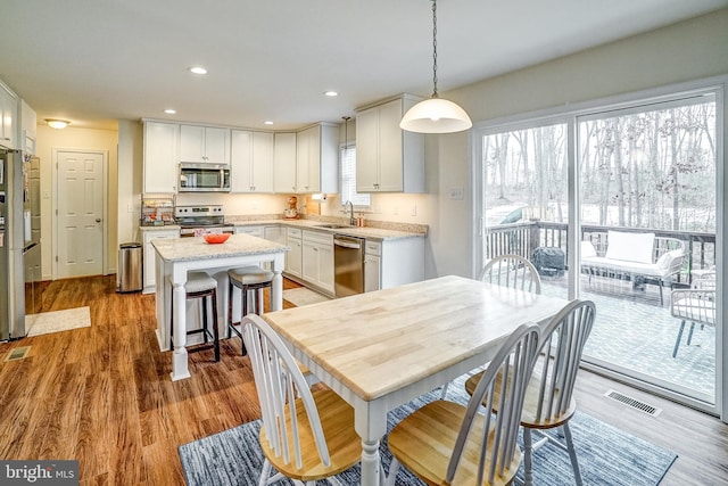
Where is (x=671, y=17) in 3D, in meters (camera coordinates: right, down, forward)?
(1.92, -1.40, 2.39)

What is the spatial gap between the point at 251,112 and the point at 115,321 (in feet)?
9.77

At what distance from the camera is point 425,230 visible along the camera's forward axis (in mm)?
4395

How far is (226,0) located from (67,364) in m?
3.01

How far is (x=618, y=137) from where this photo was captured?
2852 mm

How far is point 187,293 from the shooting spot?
9.78 feet

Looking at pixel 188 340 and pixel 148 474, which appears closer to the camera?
pixel 148 474

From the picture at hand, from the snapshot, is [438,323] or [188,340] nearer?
[438,323]

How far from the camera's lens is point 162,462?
1972 millimetres

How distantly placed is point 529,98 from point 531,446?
2.76 metres

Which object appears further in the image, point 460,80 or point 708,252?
point 460,80

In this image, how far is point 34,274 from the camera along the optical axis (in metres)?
4.15

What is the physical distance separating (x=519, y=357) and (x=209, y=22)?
106 inches

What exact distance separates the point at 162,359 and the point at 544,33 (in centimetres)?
386

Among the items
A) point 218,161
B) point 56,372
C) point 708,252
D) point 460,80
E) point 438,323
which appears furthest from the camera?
point 218,161

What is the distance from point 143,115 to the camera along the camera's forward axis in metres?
5.16

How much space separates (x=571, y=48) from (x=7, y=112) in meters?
5.13

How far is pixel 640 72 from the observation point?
264cm

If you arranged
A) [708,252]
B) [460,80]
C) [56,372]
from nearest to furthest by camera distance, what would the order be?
[708,252], [56,372], [460,80]

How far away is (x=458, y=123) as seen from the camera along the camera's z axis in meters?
2.42

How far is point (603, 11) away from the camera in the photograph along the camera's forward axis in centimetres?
234

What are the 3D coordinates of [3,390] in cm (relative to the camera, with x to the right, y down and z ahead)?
(-250, 103, 266)

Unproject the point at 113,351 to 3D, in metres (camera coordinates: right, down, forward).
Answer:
(-2.21, 0.95, 3.38)
